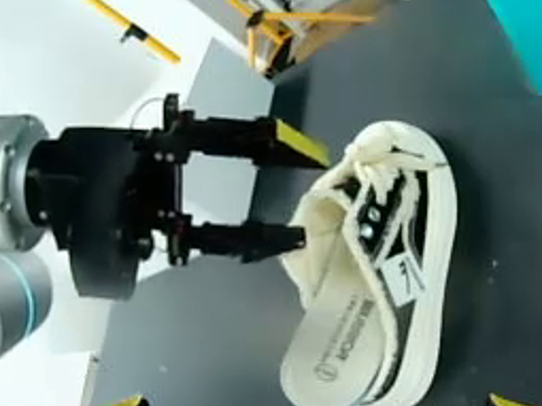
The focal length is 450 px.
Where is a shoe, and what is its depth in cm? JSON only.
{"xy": [373, 275], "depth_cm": 30.0}
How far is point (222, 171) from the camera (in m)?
0.571
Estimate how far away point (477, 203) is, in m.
0.361
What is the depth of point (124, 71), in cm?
181.4
